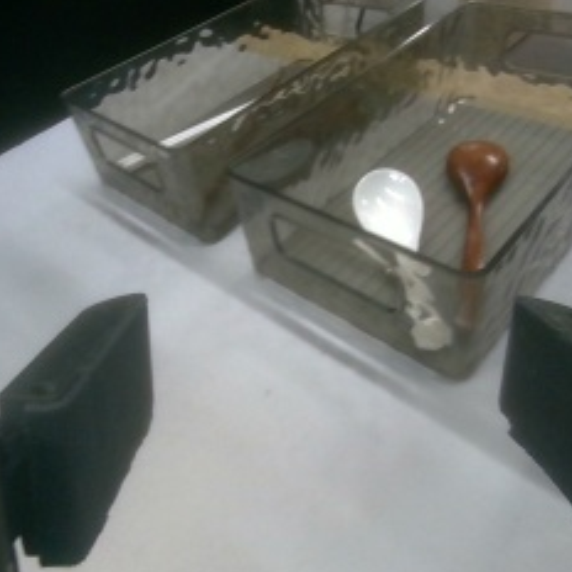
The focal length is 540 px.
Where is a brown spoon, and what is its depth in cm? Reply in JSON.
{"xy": [474, 168], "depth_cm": 35.4}
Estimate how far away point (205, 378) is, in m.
0.293
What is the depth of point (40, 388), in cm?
6.6
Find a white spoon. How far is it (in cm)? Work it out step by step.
Pixel: (388, 203)
Edge pixels: (353, 188), (422, 216)
Apparent size = sqrt((422 - 353)^2 + (216 - 188)^2) = 74 px
Physical size ≈ 4.7 cm
Depth = focal length * physical size / apparent size = 540 * 4.7 / 74 = 34.3 cm
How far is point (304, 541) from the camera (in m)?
0.226
